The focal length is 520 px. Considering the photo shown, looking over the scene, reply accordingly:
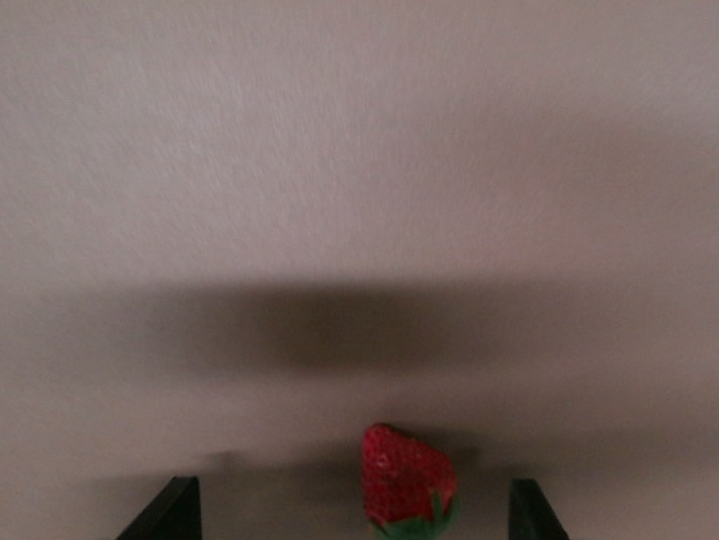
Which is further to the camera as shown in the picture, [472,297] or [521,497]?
[472,297]

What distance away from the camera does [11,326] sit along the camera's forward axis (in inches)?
6.20

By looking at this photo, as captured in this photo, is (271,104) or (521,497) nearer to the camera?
(521,497)

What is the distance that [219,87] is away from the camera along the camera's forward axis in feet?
0.522

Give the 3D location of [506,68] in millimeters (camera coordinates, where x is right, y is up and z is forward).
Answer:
(47, 65, 167)

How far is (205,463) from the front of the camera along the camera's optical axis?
166 mm

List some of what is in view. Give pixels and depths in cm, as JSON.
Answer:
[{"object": "plain brown table covering", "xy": [385, 138], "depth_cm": 16.5}, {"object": "single small red strawberry", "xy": [406, 486], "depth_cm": 14.8}]

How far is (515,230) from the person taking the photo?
0.562 ft

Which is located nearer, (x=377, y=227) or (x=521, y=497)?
(x=521, y=497)

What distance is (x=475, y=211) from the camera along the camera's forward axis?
169 millimetres

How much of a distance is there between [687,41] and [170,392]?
205 mm

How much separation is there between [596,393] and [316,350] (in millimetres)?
100

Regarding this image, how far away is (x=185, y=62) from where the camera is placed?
15.8 cm

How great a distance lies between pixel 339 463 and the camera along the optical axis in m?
0.170

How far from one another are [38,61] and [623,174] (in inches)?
7.21

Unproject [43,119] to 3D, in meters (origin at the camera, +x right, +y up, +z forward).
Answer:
(-0.090, 0.043, 0.155)

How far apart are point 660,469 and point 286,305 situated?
149 mm

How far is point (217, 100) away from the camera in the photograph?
15.9cm
